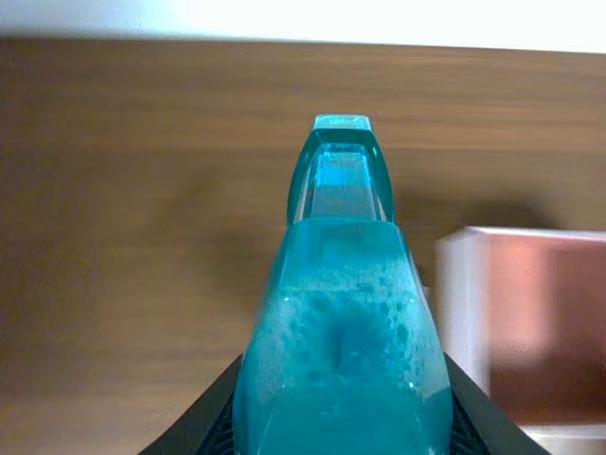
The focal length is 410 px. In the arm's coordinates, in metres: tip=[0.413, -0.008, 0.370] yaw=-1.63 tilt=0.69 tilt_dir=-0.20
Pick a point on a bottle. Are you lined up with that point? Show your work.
Bottle: pixel (342, 389)
Where the gripper would land if it went straight down: (342, 373)
Offset right in the image ≈ -0.003 m
Offset up in the image ≈ 0.002 m
Image right, in the arm's axes = (cos(yaw), sin(yaw)) = (cos(-1.63), sin(-1.63)) = (-0.059, -0.998)
Image up, in the arm's axes = (-sin(yaw), cos(yaw)) = (0.998, -0.059)
Move = offset right × image right + offset up × image up = -0.003 × (-0.059, -0.998) + 0.002 × (0.998, -0.059) = (0.002, 0.003) m
New position = tip + move = (0.413, -0.008) + (0.002, 0.003) = (0.415, -0.005) m
Distance to move = √(0.002² + 0.003²) = 0.004 m
Lined up (within 0.02 m)? 0.004 < 0.02, so yes
